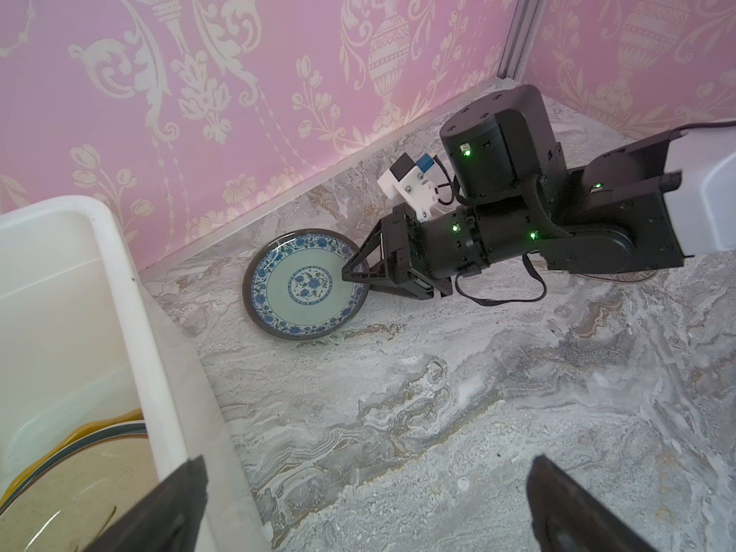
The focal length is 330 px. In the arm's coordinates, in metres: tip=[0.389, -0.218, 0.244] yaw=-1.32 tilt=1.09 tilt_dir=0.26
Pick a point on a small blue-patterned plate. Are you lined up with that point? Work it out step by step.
Small blue-patterned plate: pixel (299, 299)
Spot straight below the gripper: (371, 516)
Offset right in the image ≈ -0.085 m
Offset up in the image ≈ 0.205 m
Image right, in the arm's axes = (cos(yaw), sin(yaw)) = (cos(-1.32), sin(-1.32)) = (0.248, -0.969)
Image up, in the arm's axes = (-sin(yaw), cos(yaw)) = (0.969, 0.248)
Move = offset right × image right + offset up × image up = -0.085 × (0.248, -0.969) + 0.205 × (0.969, 0.248) = (0.178, 0.133) m
Goal = tip + move = (0.389, -0.218) + (0.178, 0.133) = (0.567, -0.085) m
Distance to move = √(0.178² + 0.133²) = 0.222 m
Lined up (within 0.02 m)? 0.222 ≥ 0.02, so no
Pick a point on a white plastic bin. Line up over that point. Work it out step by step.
White plastic bin: pixel (33, 352)
Spot straight below the gripper: (371, 516)
Offset right in the image ≈ -0.297 m
Offset up in the image ≈ 0.111 m
Image right, in the arm's axes = (cos(yaw), sin(yaw)) = (cos(-1.32), sin(-1.32)) = (0.248, -0.969)
Image up, in the arm's axes = (-sin(yaw), cos(yaw)) = (0.969, 0.248)
Move = offset right × image right + offset up × image up = -0.297 × (0.248, -0.969) + 0.111 × (0.969, 0.248) = (0.034, 0.315) m
Goal = tip + move = (0.389, -0.218) + (0.034, 0.315) = (0.423, 0.097) m
Distance to move = √(0.034² + 0.315²) = 0.317 m
Lined up already (within 0.02 m)? 0.317 ≥ 0.02, so no
